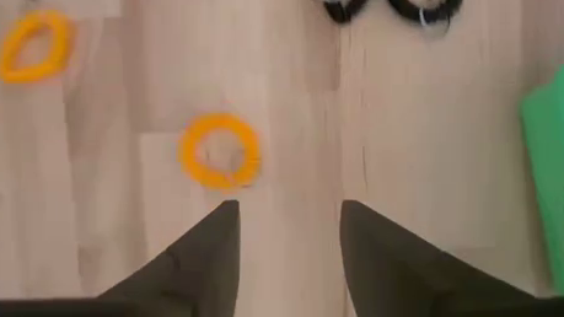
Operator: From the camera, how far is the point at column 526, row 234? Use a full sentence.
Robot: In this image, the depth of the point at column 526, row 234 is roughly 25.9 cm.
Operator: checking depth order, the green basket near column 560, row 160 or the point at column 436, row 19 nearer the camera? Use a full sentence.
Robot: Looking at the green basket near column 560, row 160 and the point at column 436, row 19, the camera sits closer to the green basket near column 560, row 160.
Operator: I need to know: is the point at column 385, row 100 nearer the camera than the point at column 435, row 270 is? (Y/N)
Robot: N.
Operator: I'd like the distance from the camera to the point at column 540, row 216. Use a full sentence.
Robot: The point at column 540, row 216 is at a depth of 25.7 cm.
